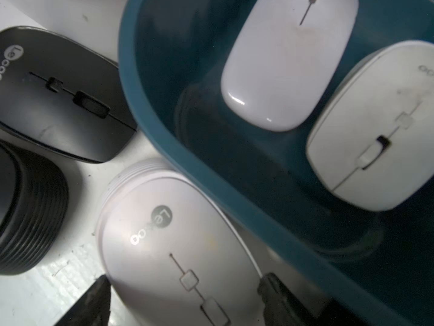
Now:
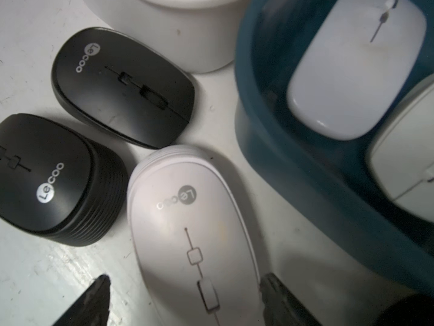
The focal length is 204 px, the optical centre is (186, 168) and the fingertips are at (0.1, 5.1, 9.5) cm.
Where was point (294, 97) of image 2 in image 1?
[229, 91]
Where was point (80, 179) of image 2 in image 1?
[2, 200]
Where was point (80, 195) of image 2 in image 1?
[0, 218]
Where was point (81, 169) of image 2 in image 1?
[4, 188]
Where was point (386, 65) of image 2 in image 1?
[316, 49]
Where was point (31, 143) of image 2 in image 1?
out of view
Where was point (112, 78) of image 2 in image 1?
[39, 86]
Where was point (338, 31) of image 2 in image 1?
[267, 15]
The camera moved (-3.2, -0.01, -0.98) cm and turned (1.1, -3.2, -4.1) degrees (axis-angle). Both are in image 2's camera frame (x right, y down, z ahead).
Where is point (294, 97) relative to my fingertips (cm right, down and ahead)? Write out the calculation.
In image 1: (229, 91)
Lens distortion: small
Without the rotation = (229, 91) rotated by (-1.1, 3.2, 4.1) degrees = (246, 98)
Parallax in x = 246 - 294 = -48 px
Pixels from centre = 246 - 186 = 60 px
Depth = (focal length · move right - pixels from centre · move ahead) / parallax = (204 · (-3.2) - 60 · (-0.98)) / (-48) = (-652.8 - (-58.8)) / (-48) = -594 / (-48) = 12.4 cm
Right of the camera ≈ 6.6 cm
Down from the camera ≈ -4.0 cm
From the fingertips = (right, down, depth) - fingertips = (6.6, -4.0, 12.4) - (0.1, 5.1, 9.5) = (6.5, -9.1, 2.9) cm
Would the fingertips close on that exact spot? no
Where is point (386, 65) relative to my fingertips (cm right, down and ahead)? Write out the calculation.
In image 1: (316, 49)
Lens distortion: small
Without the rotation = (316, 49) rotated by (-1.1, 3.2, 4.1) degrees = (340, 60)
Parallax in x = 340 - 386 = -46 px
Pixels from centre = 340 - 186 = 154 px
Depth = (focal length · move right - pixels from centre · move ahead) / parallax = (204 · (-3.2) - 154 · (-0.98)) / (-46) = (-652.8 - (-150.92)) / (-46) = -501.88 / (-46) = 10.9 cm
Right of the camera ≈ 10.7 cm
Down from the camera ≈ -5.1 cm
From the fingertips = (right, down, depth) - fingertips = (10.7, -5.1, 10.9) - (0.1, 5.1, 9.5) = (10.6, -10.2, 1.4) cm
Would the fingertips close on that exact spot? no
